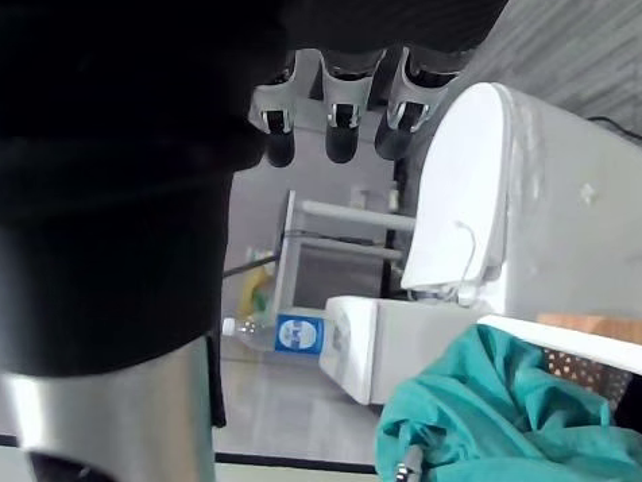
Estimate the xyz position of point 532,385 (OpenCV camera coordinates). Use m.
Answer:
(0.180, 0.124, 0.360)

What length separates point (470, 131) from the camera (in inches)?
32.94

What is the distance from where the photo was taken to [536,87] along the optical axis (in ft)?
4.083

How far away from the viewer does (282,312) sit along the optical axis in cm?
78.6

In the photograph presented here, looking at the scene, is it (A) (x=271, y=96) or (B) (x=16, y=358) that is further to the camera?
(A) (x=271, y=96)

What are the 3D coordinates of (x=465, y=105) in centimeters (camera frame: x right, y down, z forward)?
(30.2, -28.2, 86.7)

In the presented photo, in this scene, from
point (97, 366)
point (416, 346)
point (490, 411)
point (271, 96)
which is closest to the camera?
point (97, 366)

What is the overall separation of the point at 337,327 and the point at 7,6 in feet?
2.546

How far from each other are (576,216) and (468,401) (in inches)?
22.46

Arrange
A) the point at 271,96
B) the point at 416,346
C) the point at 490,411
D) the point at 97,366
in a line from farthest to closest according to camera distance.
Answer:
1. the point at 416,346
2. the point at 490,411
3. the point at 271,96
4. the point at 97,366

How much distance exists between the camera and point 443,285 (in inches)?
32.35

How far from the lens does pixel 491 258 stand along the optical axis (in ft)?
2.435

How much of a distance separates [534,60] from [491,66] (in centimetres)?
26.0

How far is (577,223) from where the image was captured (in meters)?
0.782

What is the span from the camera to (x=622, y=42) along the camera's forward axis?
957 mm

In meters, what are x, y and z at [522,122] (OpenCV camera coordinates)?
(0.386, -0.228, 0.802)

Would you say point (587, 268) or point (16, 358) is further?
point (587, 268)

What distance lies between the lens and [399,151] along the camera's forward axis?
165 millimetres

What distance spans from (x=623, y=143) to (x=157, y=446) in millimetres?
1017

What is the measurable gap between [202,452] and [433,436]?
344mm

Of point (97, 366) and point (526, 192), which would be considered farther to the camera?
point (526, 192)

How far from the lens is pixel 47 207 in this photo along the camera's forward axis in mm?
46
